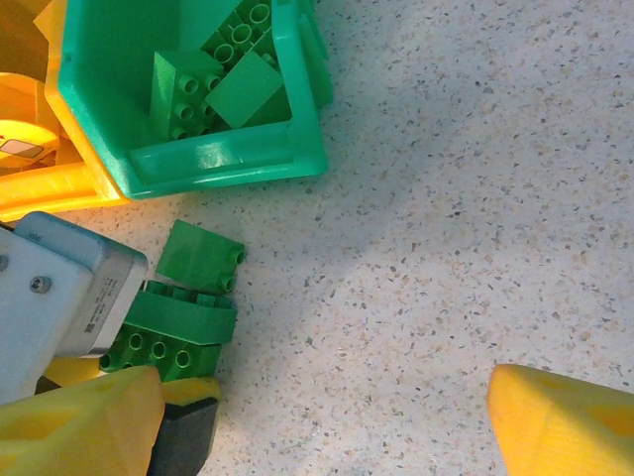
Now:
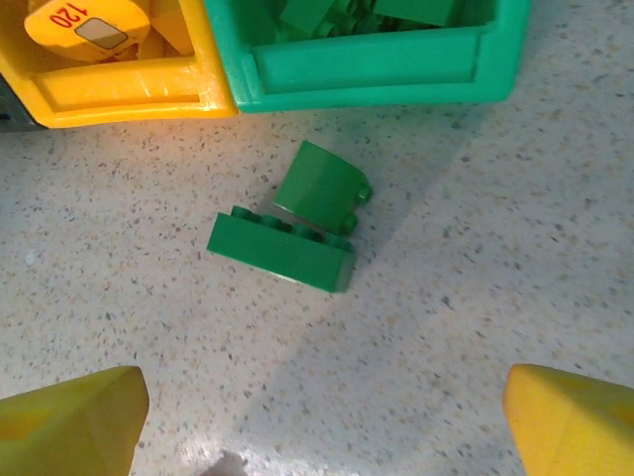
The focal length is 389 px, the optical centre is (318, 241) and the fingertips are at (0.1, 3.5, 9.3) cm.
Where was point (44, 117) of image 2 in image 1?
out of view
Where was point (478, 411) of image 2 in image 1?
[342, 437]
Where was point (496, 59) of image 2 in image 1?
[303, 144]
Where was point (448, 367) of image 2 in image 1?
[315, 400]
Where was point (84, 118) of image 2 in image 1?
[16, 214]
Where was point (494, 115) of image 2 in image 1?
[338, 180]
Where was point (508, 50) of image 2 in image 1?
[309, 137]
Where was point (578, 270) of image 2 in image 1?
[410, 304]
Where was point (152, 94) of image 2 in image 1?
[61, 191]
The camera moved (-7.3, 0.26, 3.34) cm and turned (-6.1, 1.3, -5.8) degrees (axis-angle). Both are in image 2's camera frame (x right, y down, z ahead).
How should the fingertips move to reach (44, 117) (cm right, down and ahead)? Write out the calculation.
Same point in image 1: out of view, so can't triangulate
Estimated depth ≈ 20.8 cm
Right of the camera ≈ -14.9 cm
Down from the camera ≈ -6.7 cm
From the fingertips = (right, down, depth) - fingertips = (-14.9, -6.7, 20.8) - (0.1, 3.5, 9.3) = (-15.0, -10.2, 11.5) cm
If I closed now, would that point be between the fingertips? no
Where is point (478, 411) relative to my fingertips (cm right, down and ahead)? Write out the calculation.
Same point in image 1: (342, 437)
Lens distortion: small
Corrected for the turn = (342, 437) rotated by (6.1, -1.3, 5.8) degrees = (315, 388)
Shift in x = 315 - 478 = -163 px
Pixels from centre = 315 - 318 = -3 px
Depth = (focal length * move right - pixels from centre * move ahead) / shift = (389 * (-7.3) - (-3) * 3.34) / (-163) = (-2839.7 - (-10.02)) / (-163) = -2829.68 / (-163) = 17.4 cm
Right of the camera = (x - centre x) * depth / focal length = (478 - 318) * 17.4 / 389 = 7.2 cm
Down from the camera = (y - centre y) * depth / focal length = (411 - 241) * 17.4 / 389 = 7.6 cm
From the fingertips = (right, down, depth) - fingertips = (7.2, 7.6, 17.4) - (0.1, 3.5, 9.3) = (7.1, 4.1, 8.1) cm
If I closed now, would that point be between the fingertips? no
